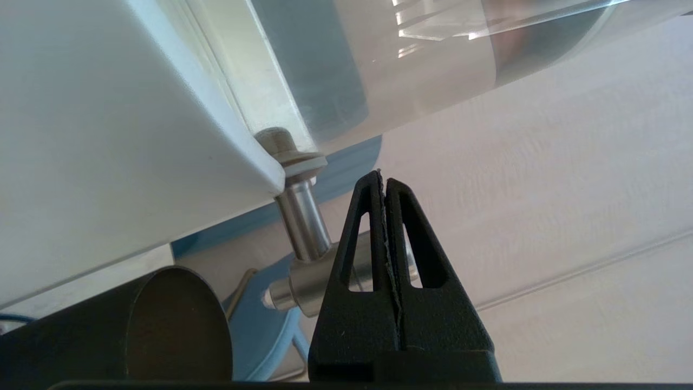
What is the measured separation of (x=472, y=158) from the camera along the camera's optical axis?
1063mm

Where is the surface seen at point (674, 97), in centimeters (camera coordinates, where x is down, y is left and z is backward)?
(-30.2, -96.9, -103.2)

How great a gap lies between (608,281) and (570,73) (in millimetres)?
684

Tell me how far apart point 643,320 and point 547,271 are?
0.389 metres

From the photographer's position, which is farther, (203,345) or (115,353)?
(203,345)

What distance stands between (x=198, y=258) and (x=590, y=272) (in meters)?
1.336

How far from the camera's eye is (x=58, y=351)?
0.141 m

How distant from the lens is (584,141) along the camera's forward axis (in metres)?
1.056

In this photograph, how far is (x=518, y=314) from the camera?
116.4 cm

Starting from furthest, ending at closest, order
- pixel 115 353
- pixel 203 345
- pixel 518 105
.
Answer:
1. pixel 518 105
2. pixel 203 345
3. pixel 115 353

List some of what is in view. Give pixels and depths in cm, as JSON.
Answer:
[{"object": "tap", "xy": [314, 282], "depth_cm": 14.9}]

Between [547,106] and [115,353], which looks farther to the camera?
[547,106]

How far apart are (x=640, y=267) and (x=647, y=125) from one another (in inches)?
17.88

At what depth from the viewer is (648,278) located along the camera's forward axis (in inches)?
45.06

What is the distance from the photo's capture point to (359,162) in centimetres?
105.8

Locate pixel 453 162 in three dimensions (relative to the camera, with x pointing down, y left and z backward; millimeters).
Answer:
(-113, -324, -1065)

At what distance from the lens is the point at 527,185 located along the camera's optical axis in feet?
3.546

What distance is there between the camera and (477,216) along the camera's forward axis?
1.099 meters
